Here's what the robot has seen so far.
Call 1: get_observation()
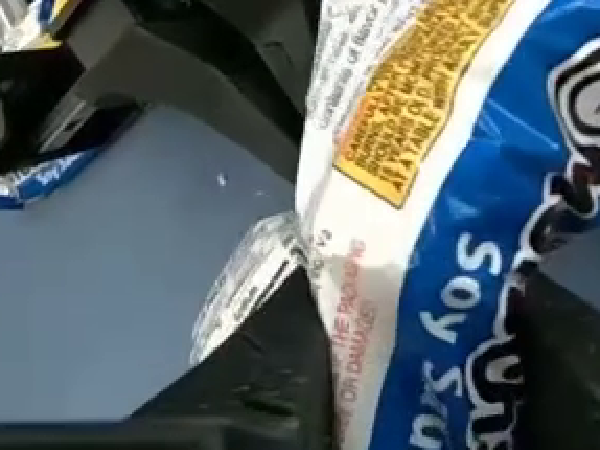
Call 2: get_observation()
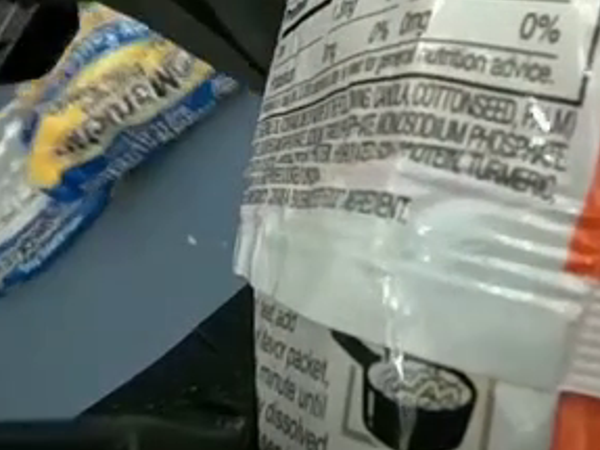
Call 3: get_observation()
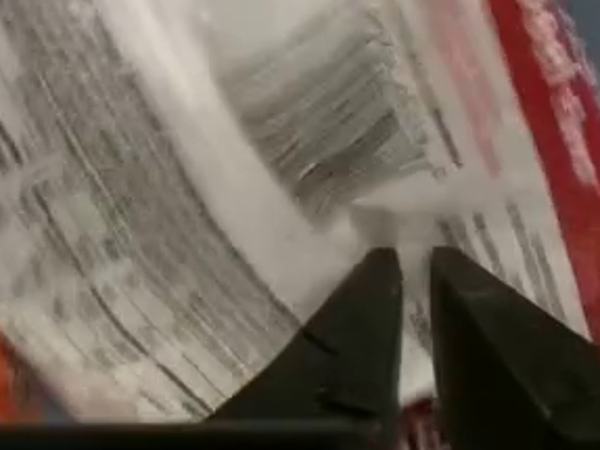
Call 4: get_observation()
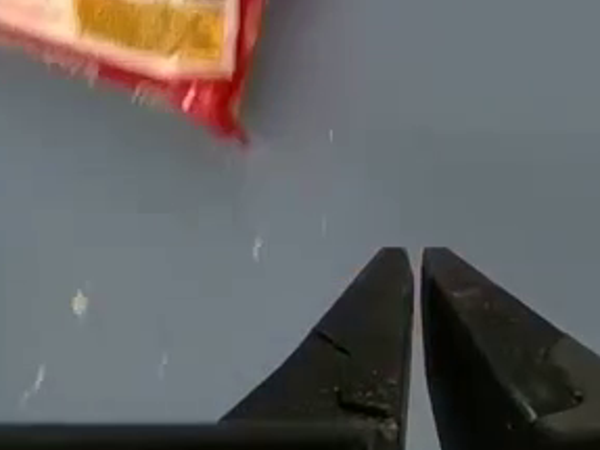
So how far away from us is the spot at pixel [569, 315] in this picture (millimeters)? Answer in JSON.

{"value_mm": 156}

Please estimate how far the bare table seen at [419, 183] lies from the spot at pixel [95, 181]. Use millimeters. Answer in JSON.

{"value_mm": 105}

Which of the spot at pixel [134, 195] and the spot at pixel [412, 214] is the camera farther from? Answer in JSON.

{"value": "spot at pixel [134, 195]"}

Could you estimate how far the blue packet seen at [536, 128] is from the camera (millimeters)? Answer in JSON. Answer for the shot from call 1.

{"value_mm": 74}

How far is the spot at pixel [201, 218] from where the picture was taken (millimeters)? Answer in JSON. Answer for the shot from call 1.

{"value_mm": 217}

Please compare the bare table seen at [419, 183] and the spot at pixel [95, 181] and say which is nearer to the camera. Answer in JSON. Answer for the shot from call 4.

{"value": "bare table seen at [419, 183]"}

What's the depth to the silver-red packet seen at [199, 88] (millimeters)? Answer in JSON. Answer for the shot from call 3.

{"value_mm": 97}

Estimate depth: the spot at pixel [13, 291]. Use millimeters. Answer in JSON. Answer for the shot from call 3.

{"value_mm": 113}

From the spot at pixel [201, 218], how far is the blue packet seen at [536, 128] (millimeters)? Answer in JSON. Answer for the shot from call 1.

{"value_mm": 154}

